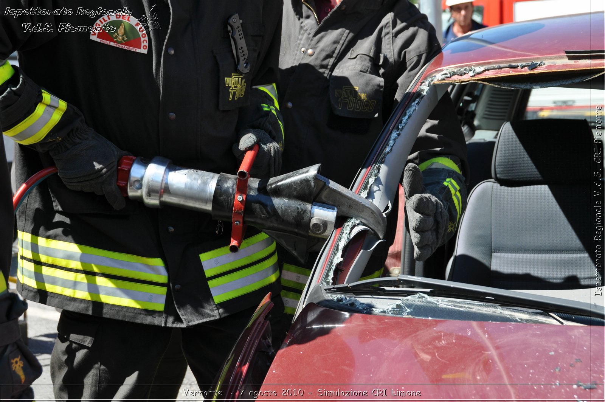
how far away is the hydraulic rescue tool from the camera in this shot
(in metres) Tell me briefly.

Somewhere near 1.99 m.

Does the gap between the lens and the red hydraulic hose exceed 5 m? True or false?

false

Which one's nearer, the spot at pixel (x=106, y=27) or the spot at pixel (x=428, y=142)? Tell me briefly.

The spot at pixel (x=106, y=27) sits closer.

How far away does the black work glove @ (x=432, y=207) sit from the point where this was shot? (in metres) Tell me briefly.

About 2.10 m.

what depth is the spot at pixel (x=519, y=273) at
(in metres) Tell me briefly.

The camera is 2.53 m from the spot at pixel (x=519, y=273).

